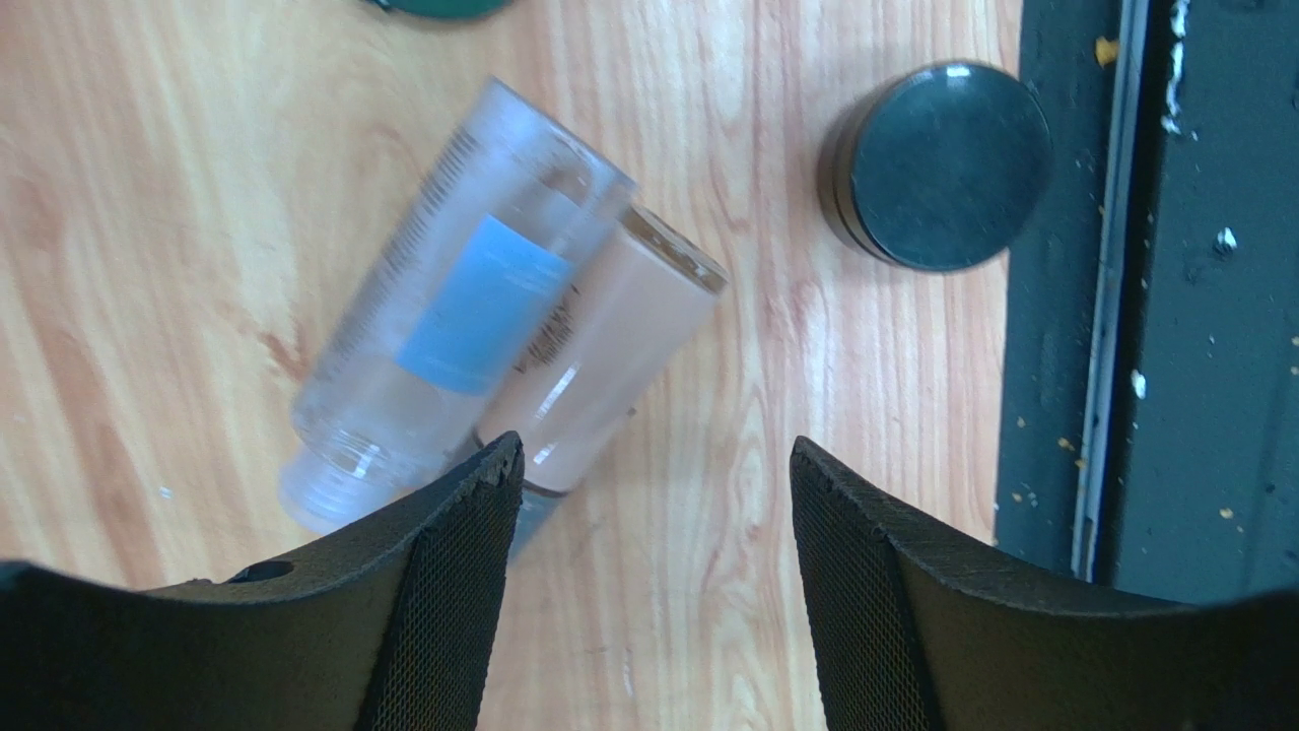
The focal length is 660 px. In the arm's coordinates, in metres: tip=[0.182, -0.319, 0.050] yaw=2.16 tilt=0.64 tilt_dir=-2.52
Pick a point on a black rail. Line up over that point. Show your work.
Black rail: pixel (1129, 307)
Where the gripper would land: (659, 403)
Gap right in the image: about 0.135 m
Gap up in the image: about 0.029 m
Image right, in the arm's axes = (cos(yaw), sin(yaw)) = (cos(2.16), sin(2.16)) = (-0.556, 0.831)
Image up, in the arm's axes = (-sin(yaw), cos(yaw)) = (-0.831, -0.556)
Move = gap right * image right + gap up * image up = 0.135 * (-0.556, 0.831) + 0.029 * (-0.831, -0.556) = (-0.099, 0.096) m
Target = tip + move = (0.182, -0.319) + (-0.099, 0.096) = (0.083, -0.223) m
Length of the move = sqrt((-0.099)^2 + 0.096^2) = 0.138 m
Lined up before moving (within 0.02 m)? 0.138 >= 0.02, so no
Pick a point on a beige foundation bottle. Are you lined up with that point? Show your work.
Beige foundation bottle: pixel (611, 357)
Where the gripper would land: (659, 403)
Gap right in the image: about -0.011 m
Gap up in the image: about 0.019 m
Image right, in the arm's axes = (cos(yaw), sin(yaw)) = (cos(2.16), sin(2.16)) = (-0.556, 0.831)
Image up, in the arm's axes = (-sin(yaw), cos(yaw)) = (-0.831, -0.556)
Move = gap right * image right + gap up * image up = -0.011 * (-0.556, 0.831) + 0.019 * (-0.831, -0.556) = (-0.010, -0.020) m
Target = tip + move = (0.182, -0.319) + (-0.010, -0.020) = (0.172, -0.339) m
Length of the move = sqrt((-0.010)^2 + (-0.020)^2) = 0.022 m
Lined up (within 0.02 m)? 0.022 >= 0.02, so no
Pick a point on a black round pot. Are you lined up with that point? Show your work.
Black round pot: pixel (939, 163)
Where the gripper would land: (659, 403)
Gap right in the image: about 0.060 m
Gap up in the image: about 0.065 m
Image right, in the arm's axes = (cos(yaw), sin(yaw)) = (cos(2.16), sin(2.16)) = (-0.556, 0.831)
Image up, in the arm's axes = (-sin(yaw), cos(yaw)) = (-0.831, -0.556)
Move = gap right * image right + gap up * image up = 0.060 * (-0.556, 0.831) + 0.065 * (-0.831, -0.556) = (-0.087, 0.014) m
Target = tip + move = (0.182, -0.319) + (-0.087, 0.014) = (0.095, -0.305) m
Length of the move = sqrt((-0.087)^2 + 0.014^2) = 0.088 m
Lined up (within 0.02 m)? 0.088 >= 0.02, so no
